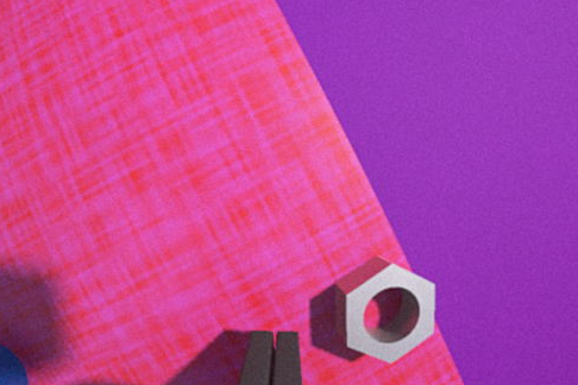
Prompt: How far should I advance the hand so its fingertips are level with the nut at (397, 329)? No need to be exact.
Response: Roughly 0.01 m

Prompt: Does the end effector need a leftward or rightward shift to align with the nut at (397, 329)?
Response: Right

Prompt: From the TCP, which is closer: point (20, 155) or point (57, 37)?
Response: Point (20, 155)

